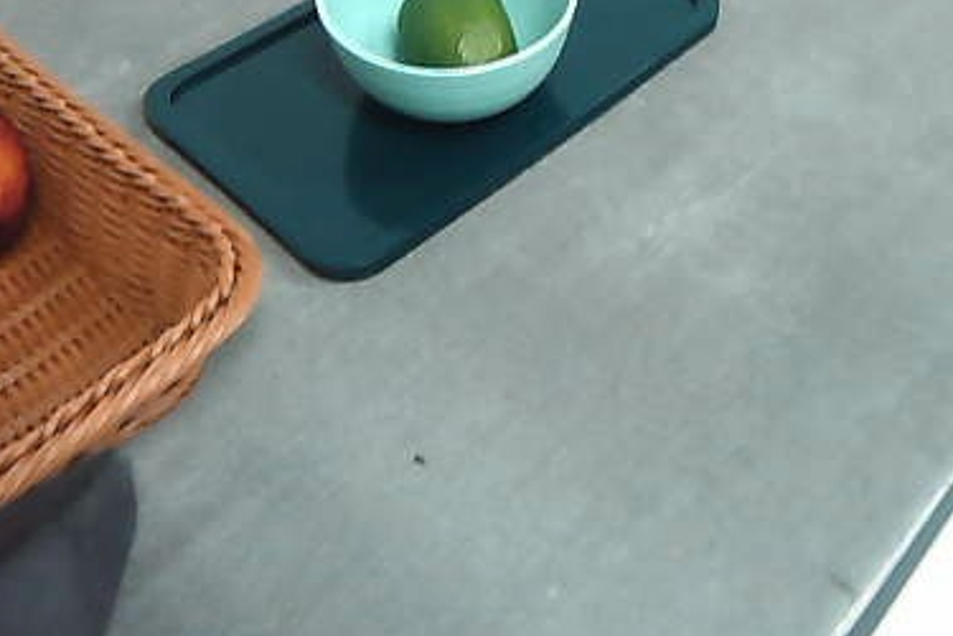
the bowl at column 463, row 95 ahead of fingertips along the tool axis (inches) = 15.6
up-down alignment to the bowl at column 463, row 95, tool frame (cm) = 6.7 down
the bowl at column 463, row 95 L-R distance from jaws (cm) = 4.7 left
